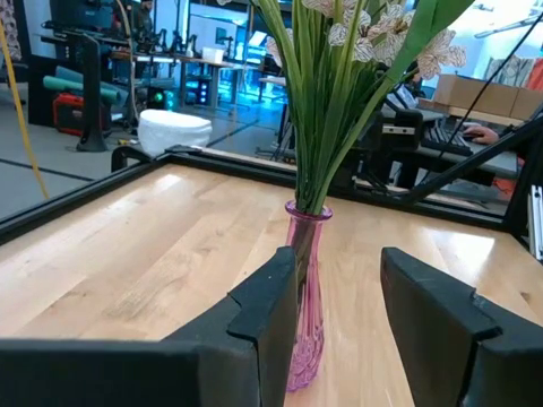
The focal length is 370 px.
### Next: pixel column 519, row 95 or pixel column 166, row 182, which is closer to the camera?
pixel column 166, row 182

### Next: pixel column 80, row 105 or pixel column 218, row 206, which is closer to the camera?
pixel column 218, row 206

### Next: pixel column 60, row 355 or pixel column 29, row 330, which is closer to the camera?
pixel column 60, row 355

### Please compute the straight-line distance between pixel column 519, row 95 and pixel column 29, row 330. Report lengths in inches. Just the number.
103.2

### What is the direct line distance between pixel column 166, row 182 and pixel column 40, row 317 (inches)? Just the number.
14.7

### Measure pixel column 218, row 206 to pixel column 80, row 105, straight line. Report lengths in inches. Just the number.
165.5

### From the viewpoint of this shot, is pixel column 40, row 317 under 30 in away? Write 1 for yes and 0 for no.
1

